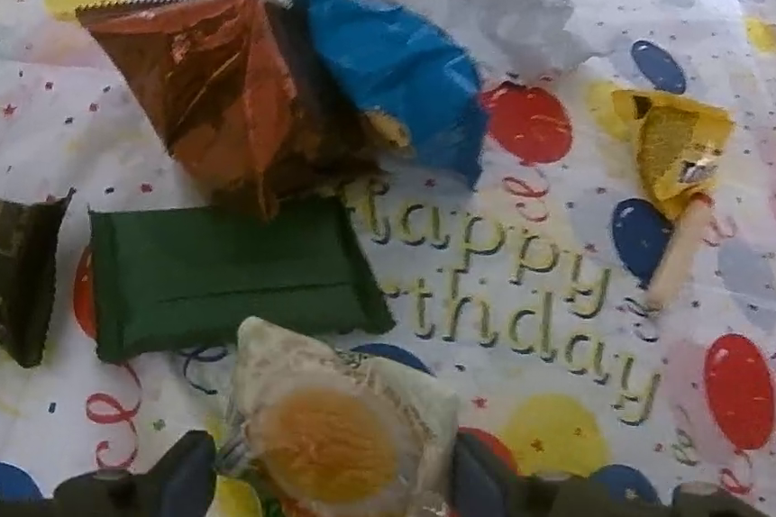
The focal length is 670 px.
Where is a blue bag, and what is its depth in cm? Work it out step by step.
Pixel: (413, 84)
Edges: (305, 19), (485, 131)
Apparent span = sqrt((485 - 305)**2 + (131 - 19)**2) = 212 px
True span ~ 6.9 cm
Depth = focal length * true span / apparent span = 670 * 6.9 / 212 = 21.8 cm
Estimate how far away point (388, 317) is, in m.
0.209
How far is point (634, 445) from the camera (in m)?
0.208
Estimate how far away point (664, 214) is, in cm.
26.3
